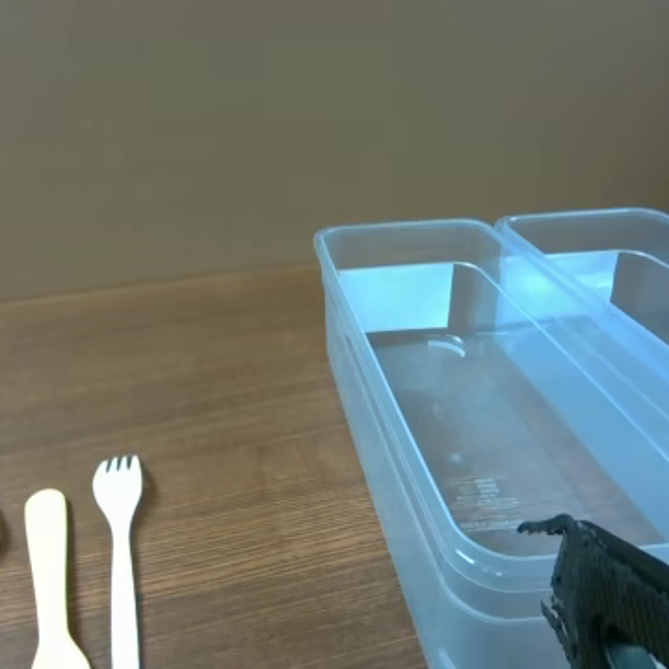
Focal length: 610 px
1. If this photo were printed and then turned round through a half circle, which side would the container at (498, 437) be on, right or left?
Left
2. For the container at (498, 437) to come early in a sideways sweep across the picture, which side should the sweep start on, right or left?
Right
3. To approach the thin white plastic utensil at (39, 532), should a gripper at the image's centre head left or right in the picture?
Left
